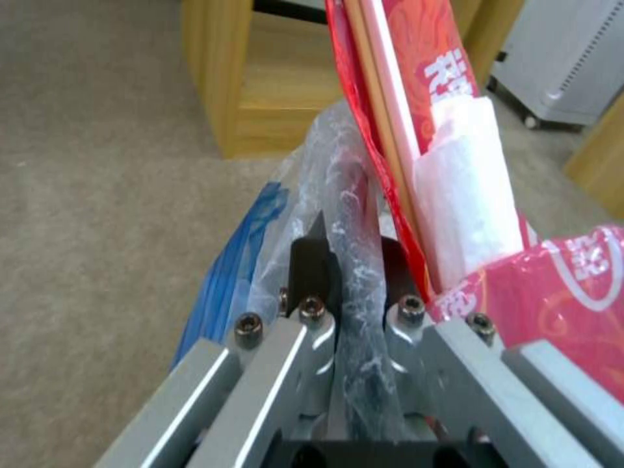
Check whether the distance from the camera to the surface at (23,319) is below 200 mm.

no

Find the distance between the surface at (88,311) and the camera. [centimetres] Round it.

Looks like 38 cm.

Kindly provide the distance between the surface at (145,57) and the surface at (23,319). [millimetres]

Straight line: 546 mm.

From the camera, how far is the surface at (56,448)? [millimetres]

Estimated at 301 mm.

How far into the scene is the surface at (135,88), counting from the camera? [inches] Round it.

I'd say 26 in.

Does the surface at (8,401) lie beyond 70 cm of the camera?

no

